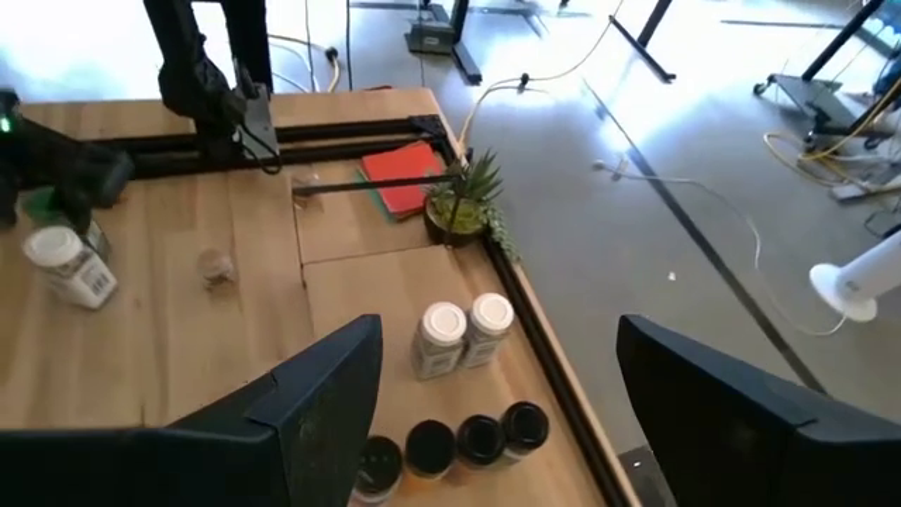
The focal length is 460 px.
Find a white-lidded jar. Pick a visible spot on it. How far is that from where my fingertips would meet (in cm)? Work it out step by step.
Where the fingertips would meet: at (503, 333), depth ≈ 10.9 cm
White-lidded jar: at (79, 276), depth ≈ 50.2 cm
Forward = object depth - fingertip depth = 50.2 - 10.9 = 39.3 cm
Right of the fingertips ≈ -43.4 cm
Down from the fingertips ≈ 0.5 cm
Straight-line distance = sqrt(forward^2 + right^2 + down^2) = sqrt(39.3^2 + (-43.4)^2 + 0.5^2) = 58.6 cm
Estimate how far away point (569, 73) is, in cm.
275.1
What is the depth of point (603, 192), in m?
2.149
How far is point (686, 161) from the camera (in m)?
2.433
